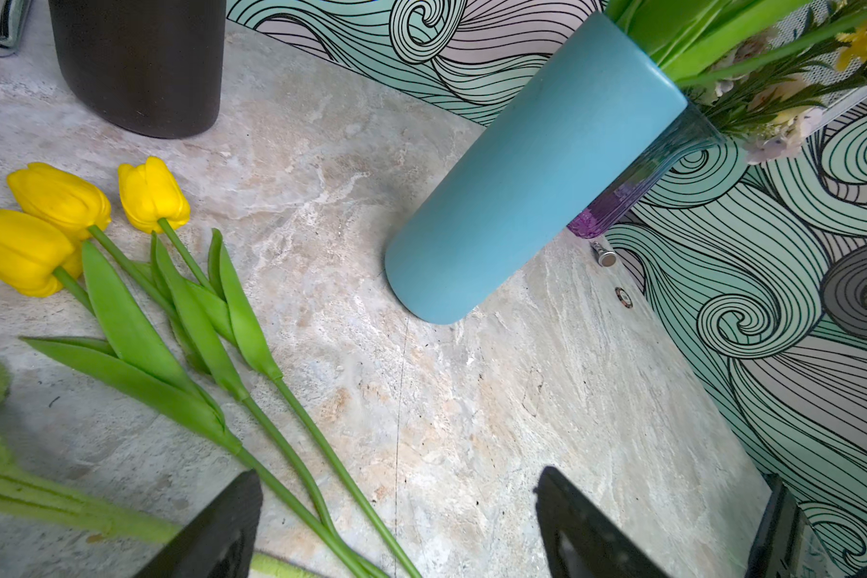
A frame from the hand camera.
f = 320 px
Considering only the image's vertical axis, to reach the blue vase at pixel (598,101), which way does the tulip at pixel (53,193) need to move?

Up

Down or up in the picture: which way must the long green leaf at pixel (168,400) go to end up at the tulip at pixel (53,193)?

Up

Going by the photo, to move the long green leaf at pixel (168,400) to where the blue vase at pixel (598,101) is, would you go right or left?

Right

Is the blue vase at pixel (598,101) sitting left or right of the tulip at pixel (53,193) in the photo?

Right

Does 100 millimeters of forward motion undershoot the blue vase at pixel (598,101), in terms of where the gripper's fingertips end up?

Yep

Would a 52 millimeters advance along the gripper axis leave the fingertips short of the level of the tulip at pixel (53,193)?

Yep

